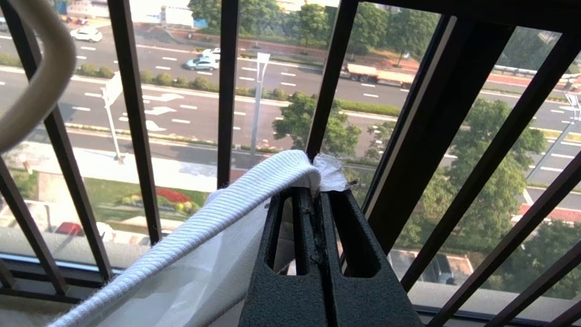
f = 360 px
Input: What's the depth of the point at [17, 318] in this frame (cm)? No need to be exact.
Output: 70 cm
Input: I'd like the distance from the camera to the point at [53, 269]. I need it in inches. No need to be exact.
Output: 26 in
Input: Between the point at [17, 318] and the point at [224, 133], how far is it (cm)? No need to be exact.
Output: 64 cm
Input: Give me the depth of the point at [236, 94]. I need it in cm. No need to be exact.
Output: 44 cm
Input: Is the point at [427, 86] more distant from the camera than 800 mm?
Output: no
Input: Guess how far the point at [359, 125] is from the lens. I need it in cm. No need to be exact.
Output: 50 cm
